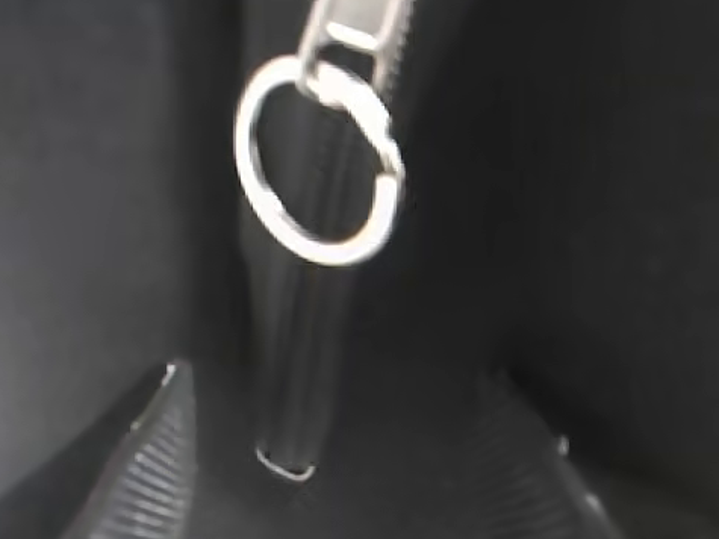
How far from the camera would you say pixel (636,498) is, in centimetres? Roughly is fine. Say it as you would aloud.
Eight centimetres

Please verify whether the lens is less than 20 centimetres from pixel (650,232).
Yes

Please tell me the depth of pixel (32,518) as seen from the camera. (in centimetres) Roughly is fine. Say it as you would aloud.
Eight centimetres

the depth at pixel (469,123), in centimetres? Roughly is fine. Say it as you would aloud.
Eleven centimetres

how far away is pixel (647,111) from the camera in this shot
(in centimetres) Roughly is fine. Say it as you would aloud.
Ten centimetres

